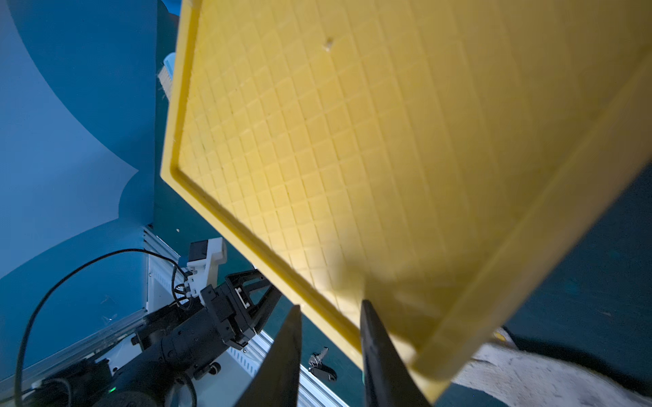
- What distance separates the point at (254, 365) from the point at (156, 40)? (Unit: m) Return JSON.
- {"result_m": 0.70}
- The point at (58, 359) and the point at (305, 246): distance? (Unit: m) Return JSON.
- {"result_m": 0.97}
- Work out how far the point at (156, 40) is from the camera's viewpoint. (Unit: m) Return JSON.
- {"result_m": 0.51}
- What is the distance between the point at (474, 46) and the point at (528, 175), measured point to point? (Unit: m) Return JSON.
- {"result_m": 0.04}
- Along the viewing direction, how far away is the point at (528, 175)? (Unit: m) Return JSON.
- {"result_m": 0.07}
- Less than 0.06 metres between the lens and the point at (305, 246)? Return JSON.
- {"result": false}
- What is the distance between the camera and the point at (254, 365)? (Unit: m) Return JSON.
- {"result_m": 0.49}
- How much deeper does the point at (58, 359) sit in the image than the point at (432, 18)? (Unit: m) Return JSON.
- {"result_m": 0.56}
